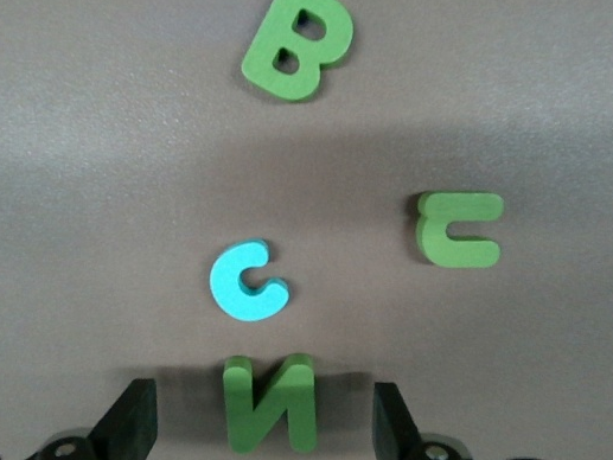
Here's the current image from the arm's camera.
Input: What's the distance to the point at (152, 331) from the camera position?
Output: Around 15.2 cm
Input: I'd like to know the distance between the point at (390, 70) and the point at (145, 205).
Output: Around 8.7 cm
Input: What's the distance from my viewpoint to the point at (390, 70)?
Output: Around 14.1 cm
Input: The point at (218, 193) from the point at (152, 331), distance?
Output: Around 5.2 cm
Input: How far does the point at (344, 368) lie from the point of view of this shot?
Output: Around 15.5 cm
